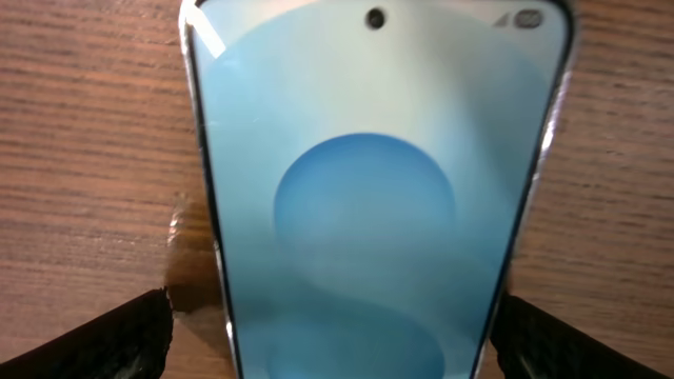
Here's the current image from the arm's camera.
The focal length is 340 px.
Question: Sideways move to line up with the phone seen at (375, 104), please. Give it in centimeters.
Answer: Laterally, the phone lies away from the gripper tips by 0.8 cm right.

Question: Looking through the gripper camera, what's the vertical distance between the gripper's aim line and the phone (centimeters)?
Answer: Viewed through the wrist-mounted camera, the phone is displaced vertically from the gripper's boresight by 5.8 cm up.

